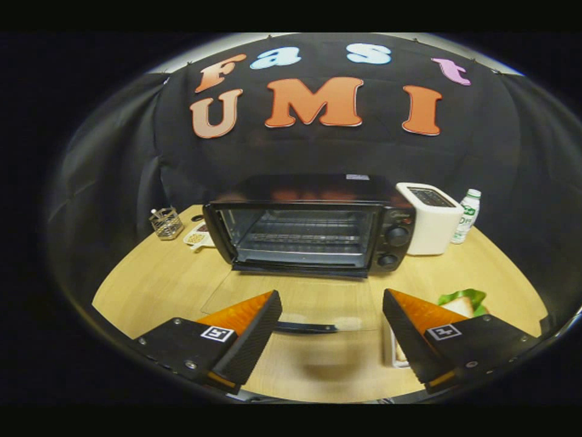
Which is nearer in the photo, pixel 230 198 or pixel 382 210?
pixel 382 210

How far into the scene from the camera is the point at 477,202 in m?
0.34

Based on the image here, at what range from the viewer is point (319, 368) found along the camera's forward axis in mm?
206

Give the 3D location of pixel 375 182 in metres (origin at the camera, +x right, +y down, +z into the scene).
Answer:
(0.190, -0.096, 0.418)

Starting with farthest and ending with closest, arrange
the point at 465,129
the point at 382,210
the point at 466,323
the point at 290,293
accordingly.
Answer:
1. the point at 465,129
2. the point at 290,293
3. the point at 382,210
4. the point at 466,323

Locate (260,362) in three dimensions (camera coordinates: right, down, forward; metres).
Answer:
(-0.063, 0.244, 0.220)

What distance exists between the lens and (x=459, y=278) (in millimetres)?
323

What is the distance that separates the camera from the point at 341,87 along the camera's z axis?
0.59 m

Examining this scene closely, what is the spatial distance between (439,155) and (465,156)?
0.450ft

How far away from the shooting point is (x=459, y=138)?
528mm

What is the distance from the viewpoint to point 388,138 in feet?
2.11

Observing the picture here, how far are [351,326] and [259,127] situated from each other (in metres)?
0.86

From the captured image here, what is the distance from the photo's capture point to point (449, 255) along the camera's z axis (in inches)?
16.24

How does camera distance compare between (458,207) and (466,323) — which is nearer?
(466,323)

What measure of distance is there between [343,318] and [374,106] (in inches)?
30.99

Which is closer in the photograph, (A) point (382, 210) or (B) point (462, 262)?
(A) point (382, 210)

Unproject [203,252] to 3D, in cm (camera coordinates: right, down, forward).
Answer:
(-27.2, 11.1, 55.7)

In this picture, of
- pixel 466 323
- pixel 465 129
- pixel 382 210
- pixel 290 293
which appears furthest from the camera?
pixel 465 129

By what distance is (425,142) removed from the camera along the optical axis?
23.50 inches

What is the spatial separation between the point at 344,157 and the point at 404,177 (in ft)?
0.88

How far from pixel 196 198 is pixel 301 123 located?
0.75 meters

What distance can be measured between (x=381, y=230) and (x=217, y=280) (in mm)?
383

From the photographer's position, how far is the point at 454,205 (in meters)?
0.34
